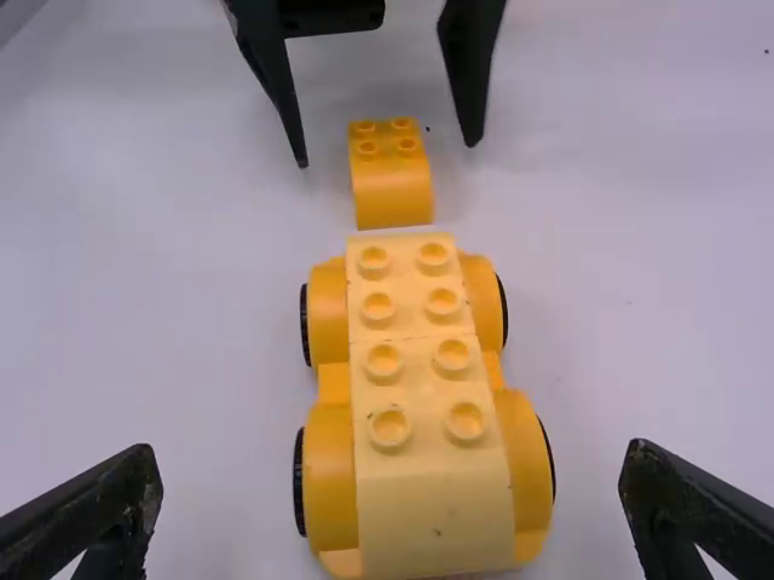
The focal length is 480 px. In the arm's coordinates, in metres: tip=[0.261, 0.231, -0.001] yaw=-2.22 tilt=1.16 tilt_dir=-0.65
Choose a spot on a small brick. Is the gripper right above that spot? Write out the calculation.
Small brick: pixel (390, 175)
Going straight down, the gripper lands at: (392, 473)
Gap right in the picture: about 0.000 m
Gap up in the picture: about 0.123 m
Picture right, in the arm's axes = (cos(yaw), sin(yaw)) = (cos(-2.22), sin(-2.22)) = (-0.605, -0.797)
Picture up, in the arm's axes = (-sin(yaw), cos(yaw)) = (0.797, -0.605)
Move = gap right * picture right + gap up * picture up = 0.000 * (-0.605, -0.797) + 0.123 * (0.797, -0.605) = (0.098, -0.074) m
New position = tip + move = (0.261, 0.231) + (0.098, -0.074) = (0.359, 0.157) m
Distance to move = sqrt(0.098^2 + (-0.074)^2) = 0.123 m
Lined up (within 0.02 m)? 0.123 >= 0.02, so no
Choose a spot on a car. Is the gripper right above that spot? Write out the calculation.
Car: pixel (423, 412)
Going straight down, the gripper lands at: (392, 473)
Gap right in the picture: about 0.007 m
Gap up in the picture: about 0.013 m
Picture right, in the arm's axes = (cos(yaw), sin(yaw)) = (cos(-2.22), sin(-2.22)) = (-0.605, -0.797)
Picture up, in the arm's axes = (-sin(yaw), cos(yaw)) = (0.797, -0.605)
Move = gap right * picture right + gap up * picture up = 0.007 * (-0.605, -0.797) + 0.013 * (0.797, -0.605) = (0.006, -0.013) m
New position = tip + move = (0.261, 0.231) + (0.006, -0.013) = (0.267, 0.218) m
Distance to move = sqrt(0.006^2 + (-0.013)^2) = 0.014 m
Lined up (within 0.02 m)? 0.014 < 0.02, so yes
